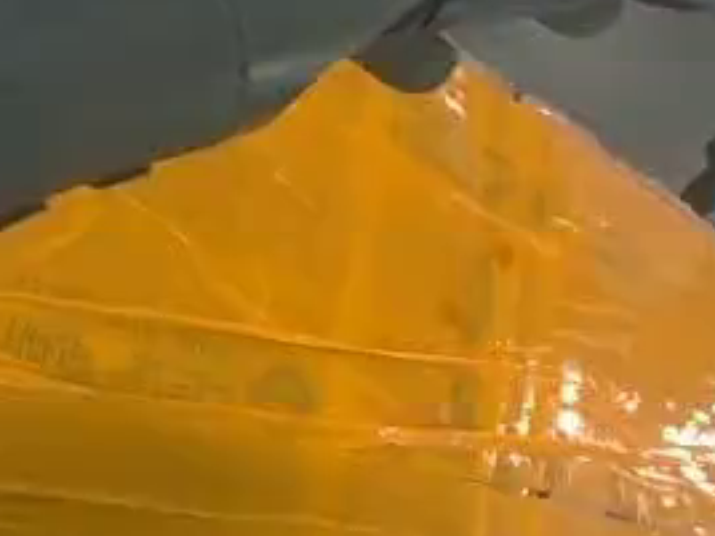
viewer distance to the spot at (9, 486): 26.6 cm
the spot at (129, 462) range from camera: 28.7 cm
the spot at (286, 470) camera range: 32.3 cm
the spot at (129, 462) / the spot at (292, 516) distance: 5.5 cm
the spot at (308, 500) depth value: 32.9 cm
the spot at (286, 470) to the spot at (156, 436) straight line: 4.3 cm
lens-to-spot at (292, 516) distance: 32.4 cm
lens-to-spot at (156, 436) distance: 29.4 cm
